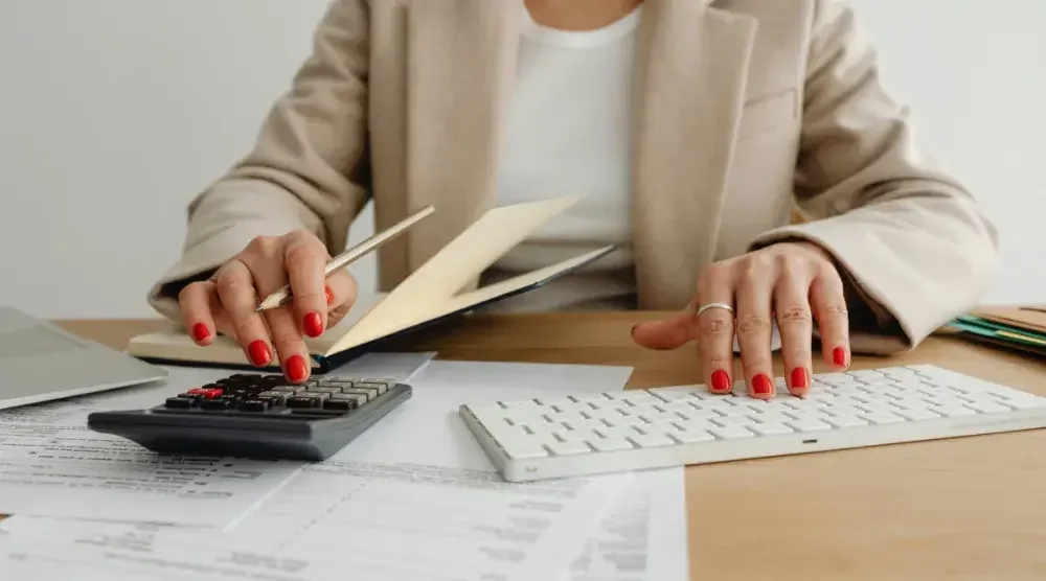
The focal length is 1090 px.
The pen at 350,256 has a depth from the camera of 598 mm.
The camera is separated from the calculator by 453 mm.
The estimated distance from the point at 835,368 to the calculator at 259,417 is 295 mm.
In the real scene, the point at 1039,413 and the pen at 350,256 are separated by 354 mm, point to point.
